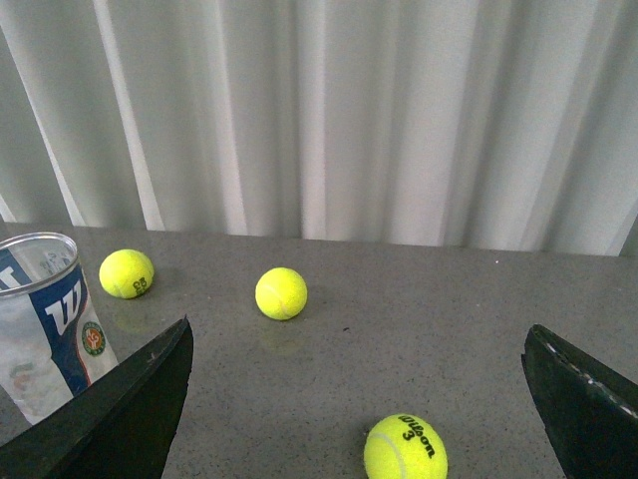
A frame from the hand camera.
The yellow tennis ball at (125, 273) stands 0.062 meters high.
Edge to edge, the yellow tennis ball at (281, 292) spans 0.066 meters.
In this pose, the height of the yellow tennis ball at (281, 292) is 0.063 meters.
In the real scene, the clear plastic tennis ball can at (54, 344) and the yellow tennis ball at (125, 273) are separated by 0.283 meters, point to point.
